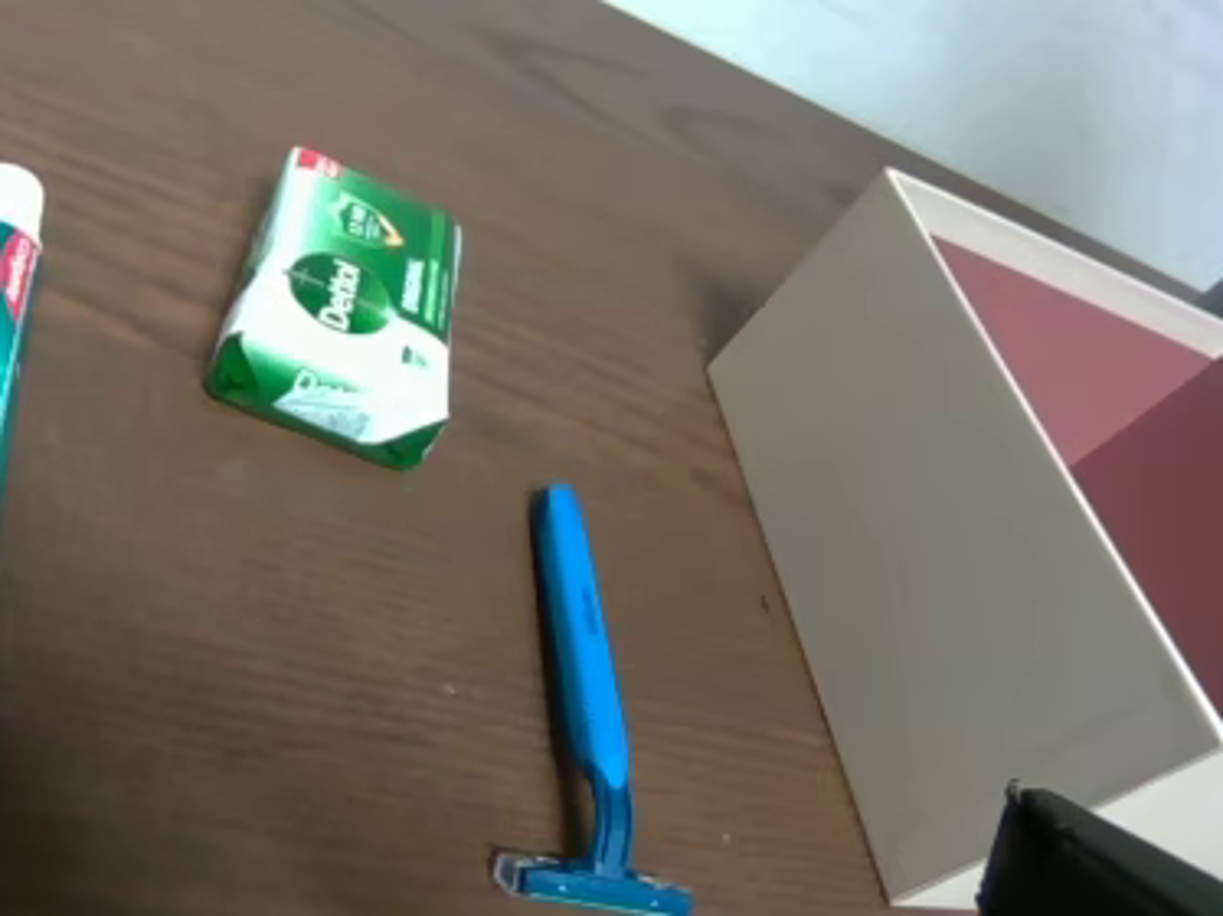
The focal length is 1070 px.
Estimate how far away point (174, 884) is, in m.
0.189
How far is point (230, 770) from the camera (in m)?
0.207
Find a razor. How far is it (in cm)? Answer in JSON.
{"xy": [593, 881], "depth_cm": 21.6}
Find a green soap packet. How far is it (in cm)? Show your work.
Position in the image: (331, 361)
Edges: (246, 268), (447, 346)
Apparent size = sqrt((447 - 246)^2 + (346 - 268)^2) = 216 px
Real size ≈ 5.4 cm
Depth = focal length * real size / apparent size = 1070 * 5.4 / 216 = 26.8 cm
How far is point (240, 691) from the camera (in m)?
0.219
